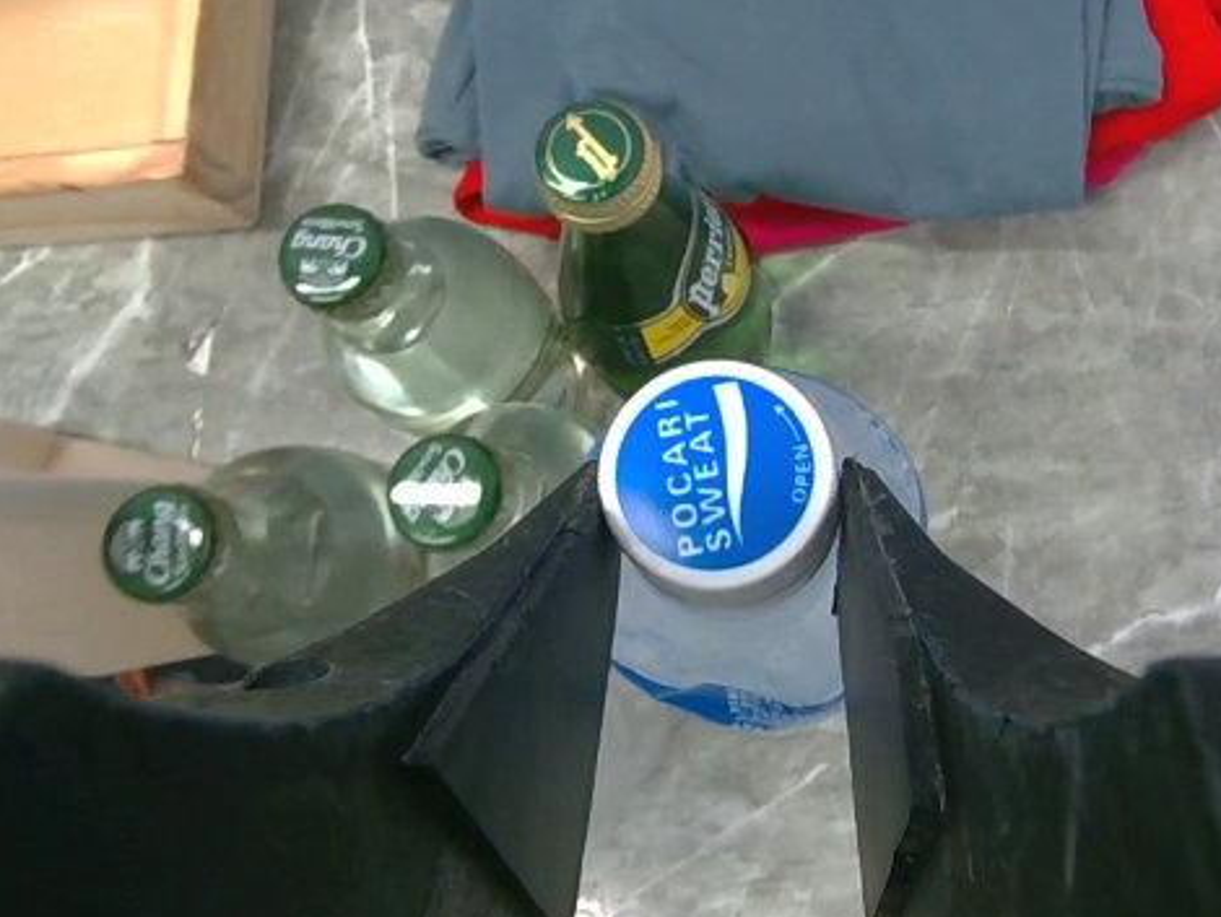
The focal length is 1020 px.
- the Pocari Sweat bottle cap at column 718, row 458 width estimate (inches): 1.1
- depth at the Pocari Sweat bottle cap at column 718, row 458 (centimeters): 12.7
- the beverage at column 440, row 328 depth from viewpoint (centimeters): 27.7
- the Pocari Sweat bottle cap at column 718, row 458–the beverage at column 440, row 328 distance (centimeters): 17.2
